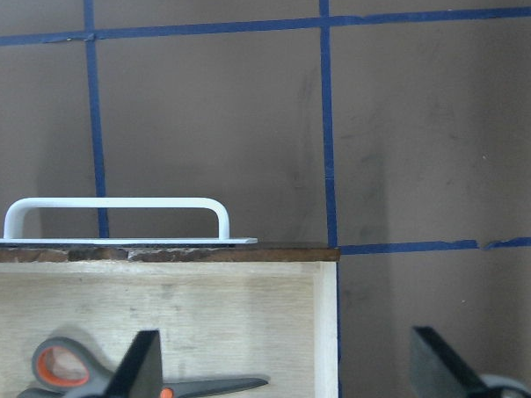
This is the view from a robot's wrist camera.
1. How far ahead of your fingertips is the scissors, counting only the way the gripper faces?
15.2 cm.
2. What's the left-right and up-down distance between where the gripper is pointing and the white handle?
Left 18.6 cm, up 2.9 cm.
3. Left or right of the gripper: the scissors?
Left.
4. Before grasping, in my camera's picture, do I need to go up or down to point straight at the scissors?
Down.
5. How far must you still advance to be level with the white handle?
14.5 cm.
